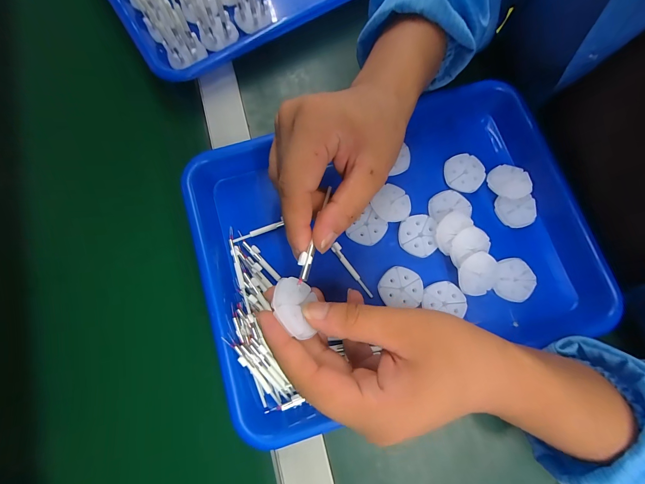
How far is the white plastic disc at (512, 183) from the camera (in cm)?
28.3
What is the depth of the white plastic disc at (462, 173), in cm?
28.6
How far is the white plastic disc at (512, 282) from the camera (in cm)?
26.5
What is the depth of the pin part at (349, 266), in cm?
26.8
